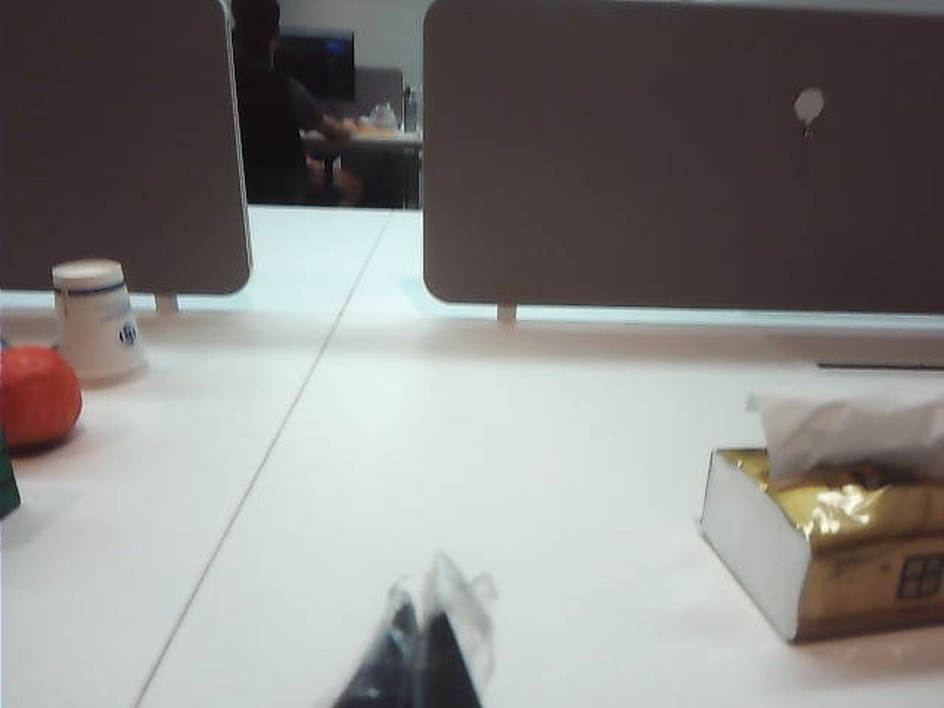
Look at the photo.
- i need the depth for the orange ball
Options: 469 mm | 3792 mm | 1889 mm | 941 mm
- 469 mm
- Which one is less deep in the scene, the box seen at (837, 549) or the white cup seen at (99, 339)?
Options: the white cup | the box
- the box
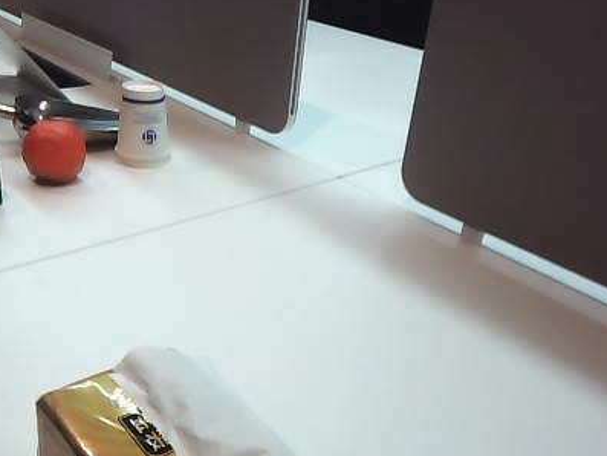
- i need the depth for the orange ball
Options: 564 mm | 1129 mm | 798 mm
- 798 mm
